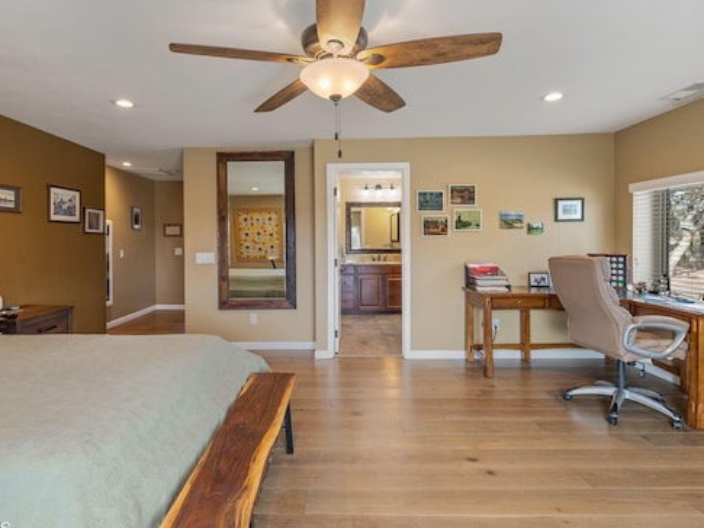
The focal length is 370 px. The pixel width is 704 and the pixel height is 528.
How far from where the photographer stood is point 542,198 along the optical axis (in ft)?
13.2

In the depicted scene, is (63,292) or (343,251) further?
(343,251)

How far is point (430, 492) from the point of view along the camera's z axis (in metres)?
1.95

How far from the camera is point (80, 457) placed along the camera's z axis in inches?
40.3

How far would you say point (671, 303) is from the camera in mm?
2990

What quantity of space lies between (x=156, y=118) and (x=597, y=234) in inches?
176

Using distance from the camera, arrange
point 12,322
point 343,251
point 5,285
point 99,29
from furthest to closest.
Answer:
point 343,251 > point 5,285 > point 12,322 > point 99,29

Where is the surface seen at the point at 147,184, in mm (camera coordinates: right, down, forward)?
(-3575, -1388, 6225)

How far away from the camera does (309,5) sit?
1628 millimetres

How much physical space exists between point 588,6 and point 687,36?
0.77m

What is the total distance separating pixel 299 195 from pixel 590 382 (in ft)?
11.0

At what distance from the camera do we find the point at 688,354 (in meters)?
2.75

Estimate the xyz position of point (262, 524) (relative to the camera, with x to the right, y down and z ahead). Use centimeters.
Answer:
(-41, 116, 170)

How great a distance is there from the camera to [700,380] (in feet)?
8.72

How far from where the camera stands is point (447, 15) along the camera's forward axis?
1.76m

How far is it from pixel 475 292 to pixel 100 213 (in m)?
4.39

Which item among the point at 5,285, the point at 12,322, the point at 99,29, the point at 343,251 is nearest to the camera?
the point at 99,29

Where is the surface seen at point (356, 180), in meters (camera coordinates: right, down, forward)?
(0.05, -1.55, 6.82)

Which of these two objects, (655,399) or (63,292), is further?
(63,292)

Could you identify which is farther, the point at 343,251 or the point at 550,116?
the point at 343,251

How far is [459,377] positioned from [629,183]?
2.55m

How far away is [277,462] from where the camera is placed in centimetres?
216

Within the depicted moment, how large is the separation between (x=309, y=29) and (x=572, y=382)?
3.50 m
